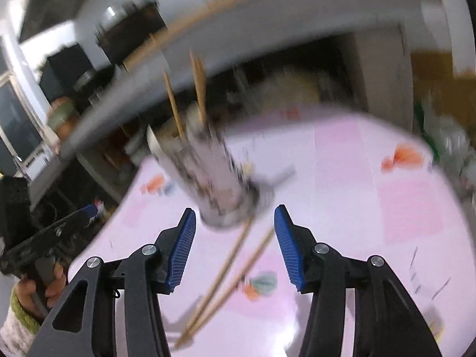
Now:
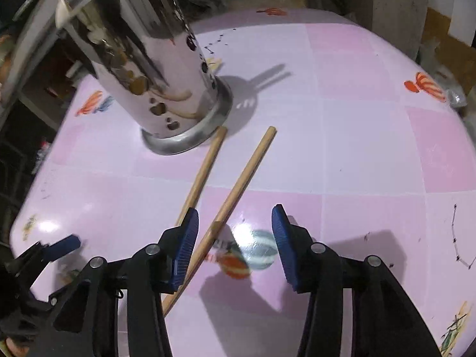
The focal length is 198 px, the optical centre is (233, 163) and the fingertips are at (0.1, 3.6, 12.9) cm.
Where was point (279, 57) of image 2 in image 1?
[293, 155]
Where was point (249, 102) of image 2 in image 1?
[269, 194]
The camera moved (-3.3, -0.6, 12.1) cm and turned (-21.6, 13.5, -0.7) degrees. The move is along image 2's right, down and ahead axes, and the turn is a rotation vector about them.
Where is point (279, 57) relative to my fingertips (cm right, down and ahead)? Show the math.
Same point in image 1: (293, 155)
Lens distortion: too large to triangulate
Depth by eye: about 22.4 cm
Right of the camera: about 6.0 cm
Down from the camera: about -13.7 cm
From the fingertips = (right, down, depth) - fingertips = (6.0, -13.7, 22.4) - (0.1, 3.6, 12.9) = (5.9, -17.3, 9.5) cm
If I closed now, would that point be between the fingertips? no
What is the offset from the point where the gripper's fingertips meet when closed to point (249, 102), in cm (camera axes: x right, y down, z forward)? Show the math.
Same point in image 1: (269, 194)
Lens distortion: small
With the camera's turn undone = (269, 194) rotated by (21.6, -13.5, 0.7) degrees = (222, 118)
Disparity in x = 222 - 249 = -27 px
Pixels from centre = 222 - 233 = -11 px
Depth = (focal length * move right - pixels from centre * move ahead) / disparity = (198 * (-3.3) - (-11) * 12.1) / (-27) = (-653.4 - (-133.1)) / (-27) = -520.3 / (-27) = 19.3 cm
Right of the camera: about 1.6 cm
Down from the camera: about -6.2 cm
From the fingertips = (right, down, depth) - fingertips = (1.6, -6.2, 19.3) - (0.1, 3.6, 12.9) = (1.5, -9.8, 6.4) cm
If I closed now, would that point be between the fingertips? no
